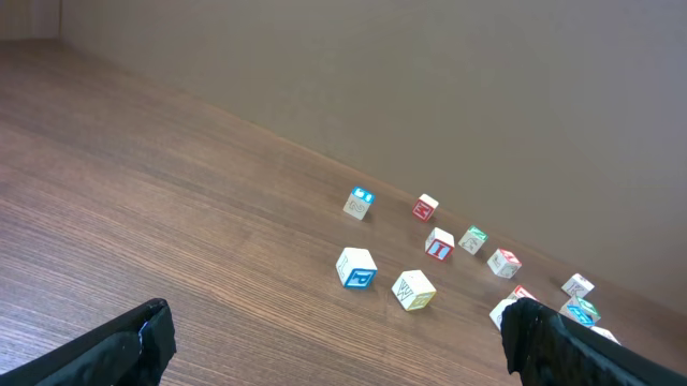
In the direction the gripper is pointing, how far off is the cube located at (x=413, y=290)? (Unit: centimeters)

Around 21.4cm.

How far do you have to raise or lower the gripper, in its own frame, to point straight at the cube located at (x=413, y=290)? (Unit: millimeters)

Down 179mm.

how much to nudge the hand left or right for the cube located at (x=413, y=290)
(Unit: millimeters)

Right 72mm.

